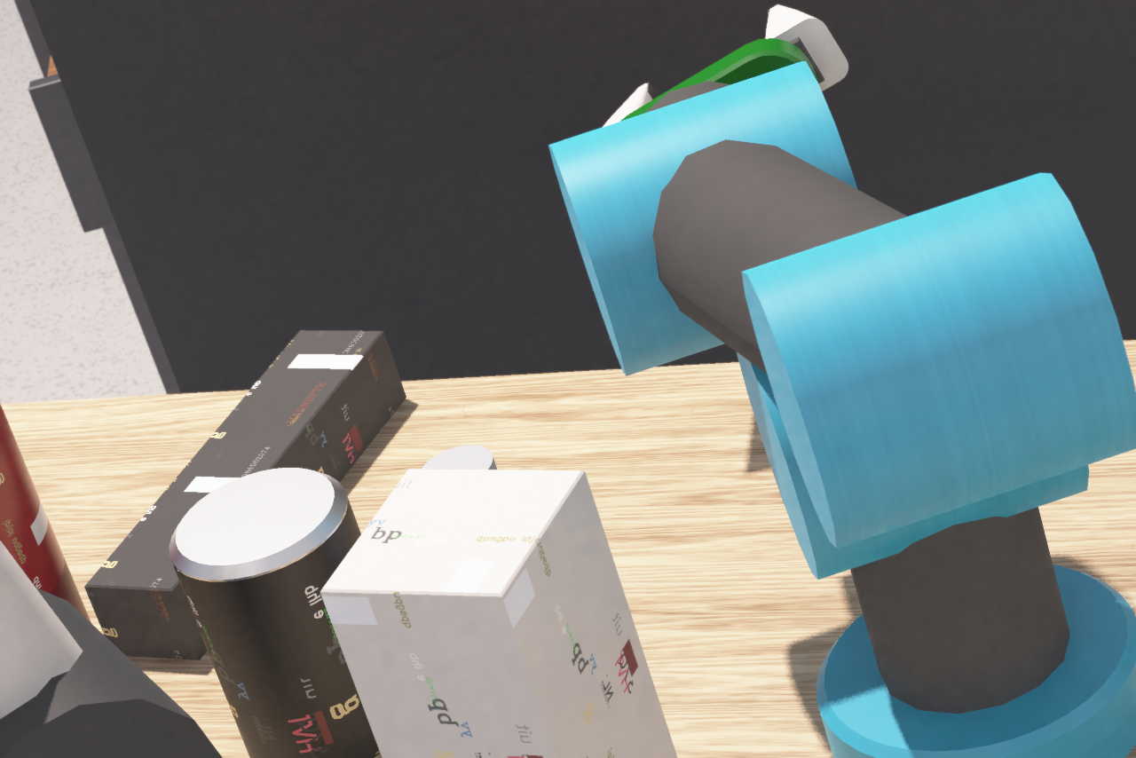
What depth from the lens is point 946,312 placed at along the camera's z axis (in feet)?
3.748

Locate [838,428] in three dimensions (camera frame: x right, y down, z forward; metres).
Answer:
(0.084, 0.015, 1.141)

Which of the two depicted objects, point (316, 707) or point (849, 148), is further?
point (849, 148)

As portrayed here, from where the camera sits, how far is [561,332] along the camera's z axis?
1.979 metres

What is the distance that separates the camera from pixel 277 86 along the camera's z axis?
1946 mm

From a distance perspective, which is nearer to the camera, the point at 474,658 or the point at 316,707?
the point at 474,658

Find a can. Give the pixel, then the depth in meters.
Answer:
(275, 610), 1.440 meters

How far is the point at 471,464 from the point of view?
1.440 metres

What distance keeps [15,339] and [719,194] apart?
7.480 ft

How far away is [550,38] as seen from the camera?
1.873 m

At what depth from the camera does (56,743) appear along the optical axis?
4.202ft

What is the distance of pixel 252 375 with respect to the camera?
6.778 feet

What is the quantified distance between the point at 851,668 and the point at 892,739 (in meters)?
0.051

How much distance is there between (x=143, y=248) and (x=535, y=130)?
26.0cm

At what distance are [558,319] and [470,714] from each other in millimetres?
790

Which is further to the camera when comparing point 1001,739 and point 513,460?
point 513,460

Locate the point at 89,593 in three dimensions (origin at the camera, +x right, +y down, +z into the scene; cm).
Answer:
(-20.7, 9.3, 159.5)

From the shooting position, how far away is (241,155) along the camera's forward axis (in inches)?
77.93
